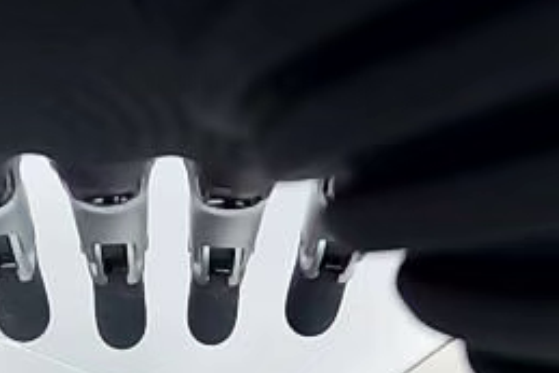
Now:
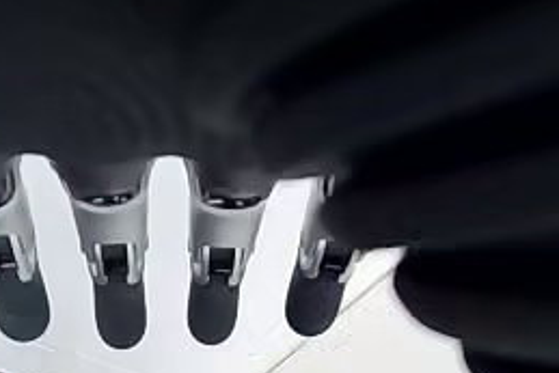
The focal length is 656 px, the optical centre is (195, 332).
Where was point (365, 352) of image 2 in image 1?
out of view
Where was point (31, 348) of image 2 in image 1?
out of view
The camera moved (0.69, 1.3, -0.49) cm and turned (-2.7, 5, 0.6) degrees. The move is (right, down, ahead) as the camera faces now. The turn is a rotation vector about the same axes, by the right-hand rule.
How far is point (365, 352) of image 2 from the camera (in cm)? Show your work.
Same point in image 1: out of view, so can't triangulate
Estimated depth ~ 52.4 cm
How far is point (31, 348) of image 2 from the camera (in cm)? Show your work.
Same point in image 1: out of view, so can't triangulate
Estimated depth ~ 64.3 cm
